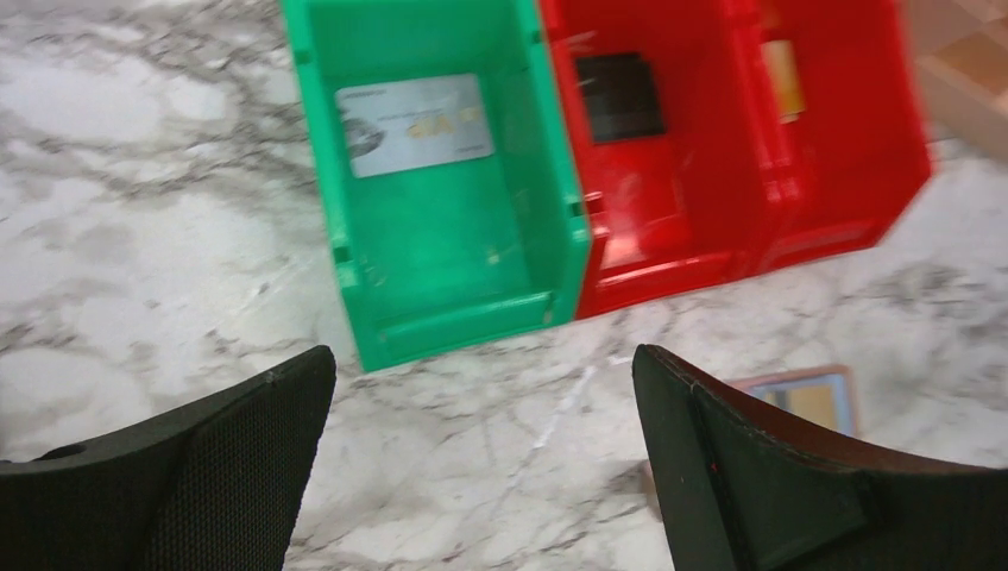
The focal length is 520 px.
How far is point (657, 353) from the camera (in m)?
0.133
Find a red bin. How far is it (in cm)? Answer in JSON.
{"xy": [676, 133], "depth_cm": 34.9}
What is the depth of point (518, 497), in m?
0.315
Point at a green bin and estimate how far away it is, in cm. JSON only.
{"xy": [460, 231], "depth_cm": 31.7}
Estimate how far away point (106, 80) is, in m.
0.275
